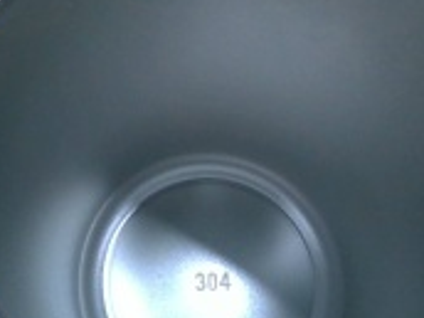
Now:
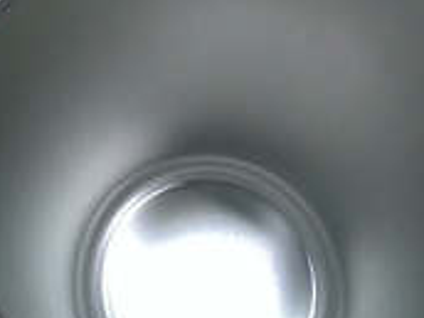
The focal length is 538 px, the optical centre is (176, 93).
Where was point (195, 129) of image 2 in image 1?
moved
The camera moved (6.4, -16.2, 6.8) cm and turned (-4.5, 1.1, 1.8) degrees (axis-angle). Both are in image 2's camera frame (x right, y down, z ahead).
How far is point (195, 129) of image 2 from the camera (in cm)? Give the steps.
Same point in image 1: it moved, so can't triangulate
Depth by eye: about 11.1 cm
